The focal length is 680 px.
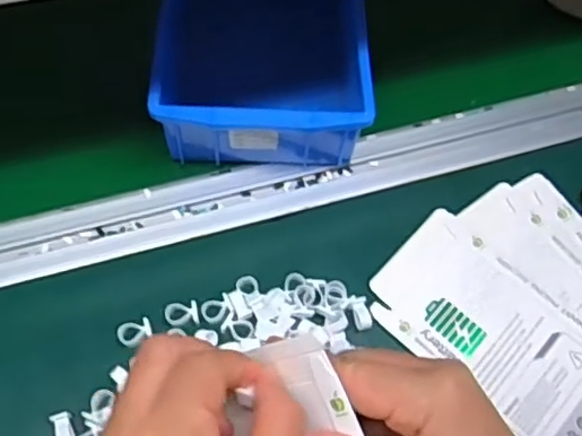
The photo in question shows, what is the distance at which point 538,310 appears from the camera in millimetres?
413

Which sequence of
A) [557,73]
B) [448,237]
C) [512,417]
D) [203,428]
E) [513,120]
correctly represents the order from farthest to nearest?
[557,73] → [513,120] → [448,237] → [512,417] → [203,428]

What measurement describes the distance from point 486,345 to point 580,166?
14.5 centimetres

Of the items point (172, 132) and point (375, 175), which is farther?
point (375, 175)

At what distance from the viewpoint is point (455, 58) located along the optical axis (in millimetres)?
589

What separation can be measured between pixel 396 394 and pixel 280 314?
0.129 metres

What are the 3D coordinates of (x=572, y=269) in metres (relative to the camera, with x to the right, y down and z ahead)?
(0.178, 0.033, 0.427)

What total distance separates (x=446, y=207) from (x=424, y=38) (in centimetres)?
21.6

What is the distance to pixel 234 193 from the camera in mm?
454

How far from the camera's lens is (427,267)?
1.384 ft

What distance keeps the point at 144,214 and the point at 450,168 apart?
20.6 cm

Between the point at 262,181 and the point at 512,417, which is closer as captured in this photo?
the point at 512,417

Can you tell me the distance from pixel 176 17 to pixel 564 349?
13.75 inches

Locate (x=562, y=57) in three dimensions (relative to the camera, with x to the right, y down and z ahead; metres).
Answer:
(0.217, -0.129, 0.540)

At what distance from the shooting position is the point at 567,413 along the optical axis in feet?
1.278

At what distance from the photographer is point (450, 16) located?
1.907 feet

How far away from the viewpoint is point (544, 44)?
545mm

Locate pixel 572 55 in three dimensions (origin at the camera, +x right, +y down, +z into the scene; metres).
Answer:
(0.223, -0.129, 0.536)

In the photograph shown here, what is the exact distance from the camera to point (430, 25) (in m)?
0.592

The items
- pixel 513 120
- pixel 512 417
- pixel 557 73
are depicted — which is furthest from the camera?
pixel 557 73

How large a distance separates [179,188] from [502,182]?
0.215 m

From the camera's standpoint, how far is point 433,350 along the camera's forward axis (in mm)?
402

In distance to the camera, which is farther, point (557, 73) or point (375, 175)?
point (557, 73)
